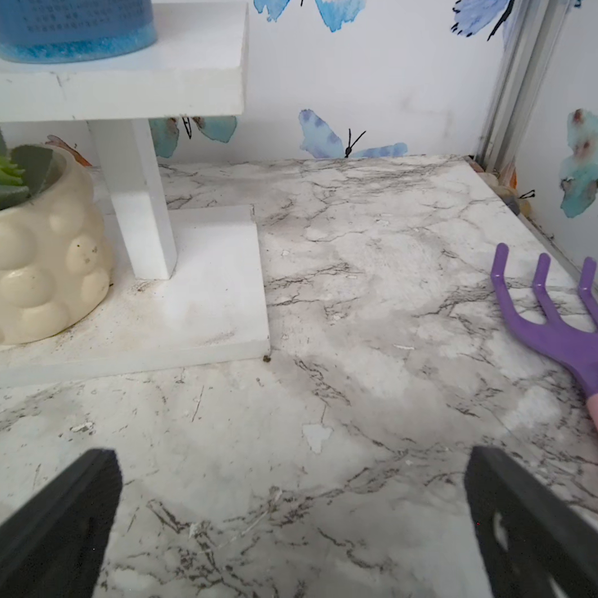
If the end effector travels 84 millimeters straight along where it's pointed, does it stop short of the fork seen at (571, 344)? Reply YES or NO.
YES.
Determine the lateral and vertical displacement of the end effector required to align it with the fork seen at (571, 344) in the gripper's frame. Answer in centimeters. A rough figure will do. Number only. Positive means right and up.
18, -6
